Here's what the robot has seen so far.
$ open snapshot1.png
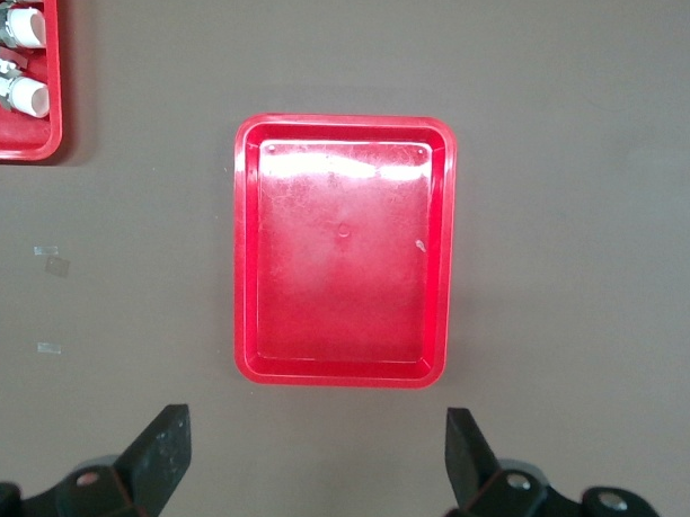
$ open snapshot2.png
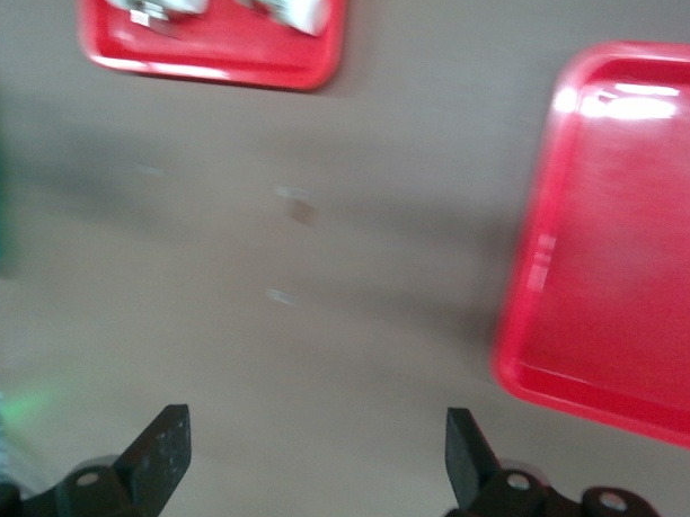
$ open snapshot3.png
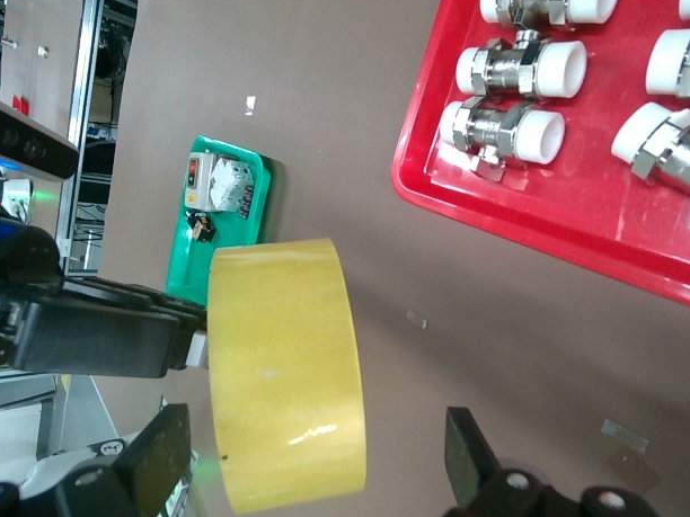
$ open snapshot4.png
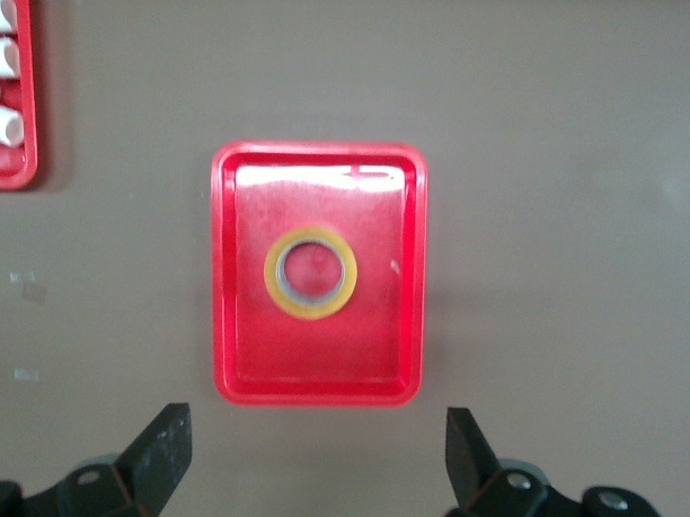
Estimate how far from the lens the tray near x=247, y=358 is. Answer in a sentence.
The camera sees the tray near x=247, y=358 at a depth of 23.0 in.
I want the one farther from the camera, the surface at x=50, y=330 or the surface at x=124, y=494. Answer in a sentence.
Between the surface at x=50, y=330 and the surface at x=124, y=494, the one lying at greater depth is the surface at x=50, y=330.
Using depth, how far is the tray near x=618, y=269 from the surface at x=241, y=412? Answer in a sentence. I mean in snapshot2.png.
A string stretched from the tray near x=618, y=269 to the surface at x=241, y=412 would measure 19.8 in.
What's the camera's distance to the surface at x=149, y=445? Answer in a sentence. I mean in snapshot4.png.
The surface at x=149, y=445 lies at roughly 4.8 in from the camera.
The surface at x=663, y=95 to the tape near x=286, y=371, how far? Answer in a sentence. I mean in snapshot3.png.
The Euclidean distance from the surface at x=663, y=95 to the tape near x=286, y=371 measures 13.2 in.
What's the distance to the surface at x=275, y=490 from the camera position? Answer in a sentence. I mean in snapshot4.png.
The distance from the camera to the surface at x=275, y=490 comes out to 23.8 in.
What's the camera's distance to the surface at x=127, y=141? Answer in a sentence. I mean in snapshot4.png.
Looking through the camera, the surface at x=127, y=141 is about 22.0 in away.
